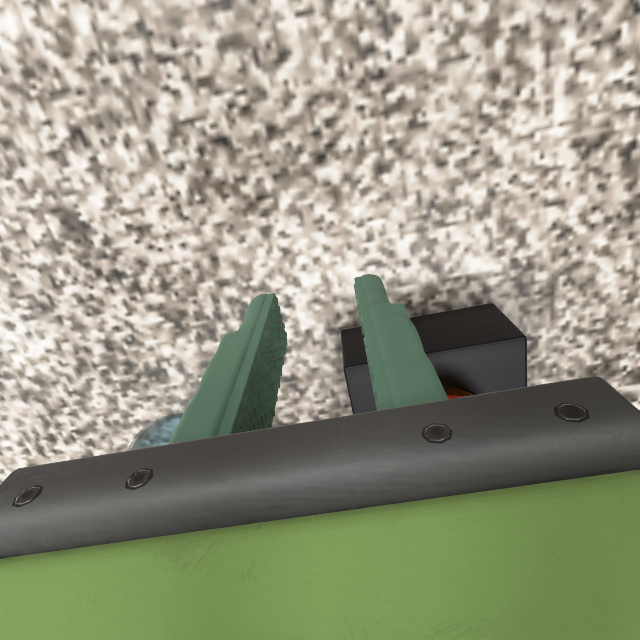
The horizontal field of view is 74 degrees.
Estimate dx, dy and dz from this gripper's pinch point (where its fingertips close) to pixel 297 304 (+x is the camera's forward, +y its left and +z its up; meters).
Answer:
(0.085, 0.014, 0.005)

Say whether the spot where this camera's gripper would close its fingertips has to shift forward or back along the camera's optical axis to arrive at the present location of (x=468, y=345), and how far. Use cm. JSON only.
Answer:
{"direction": "forward", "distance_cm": 4.1}

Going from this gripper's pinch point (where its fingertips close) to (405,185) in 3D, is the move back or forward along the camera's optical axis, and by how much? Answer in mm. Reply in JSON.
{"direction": "forward", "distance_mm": 54}

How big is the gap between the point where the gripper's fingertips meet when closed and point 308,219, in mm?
84

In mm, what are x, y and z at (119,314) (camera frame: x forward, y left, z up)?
(275, 131, 4)

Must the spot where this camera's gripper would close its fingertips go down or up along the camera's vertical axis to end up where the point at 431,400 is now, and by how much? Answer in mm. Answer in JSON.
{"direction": "down", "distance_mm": 22}

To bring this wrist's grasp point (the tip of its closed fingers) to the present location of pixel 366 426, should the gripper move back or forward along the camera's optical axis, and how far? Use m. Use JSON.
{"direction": "back", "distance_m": 0.114}

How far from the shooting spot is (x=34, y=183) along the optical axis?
0.242m

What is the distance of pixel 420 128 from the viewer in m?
0.228

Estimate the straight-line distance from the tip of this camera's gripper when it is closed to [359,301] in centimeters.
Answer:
3.6

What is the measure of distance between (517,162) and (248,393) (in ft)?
0.677

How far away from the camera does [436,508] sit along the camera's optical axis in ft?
0.176

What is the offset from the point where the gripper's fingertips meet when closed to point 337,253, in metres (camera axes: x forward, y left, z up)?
(0.071, -0.011, 0.036)

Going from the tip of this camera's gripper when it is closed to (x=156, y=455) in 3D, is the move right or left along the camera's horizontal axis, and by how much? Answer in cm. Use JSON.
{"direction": "left", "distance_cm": 3.0}

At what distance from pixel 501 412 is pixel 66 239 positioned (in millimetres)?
269

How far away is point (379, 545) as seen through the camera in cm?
5.0

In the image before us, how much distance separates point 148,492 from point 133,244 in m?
0.219

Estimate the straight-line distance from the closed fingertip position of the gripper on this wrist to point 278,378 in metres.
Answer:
0.041

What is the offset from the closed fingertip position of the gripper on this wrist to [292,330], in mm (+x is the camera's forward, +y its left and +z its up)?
(92, 18, -12)

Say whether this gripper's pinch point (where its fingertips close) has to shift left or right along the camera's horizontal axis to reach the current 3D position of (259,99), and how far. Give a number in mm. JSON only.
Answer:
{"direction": "left", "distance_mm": 32}
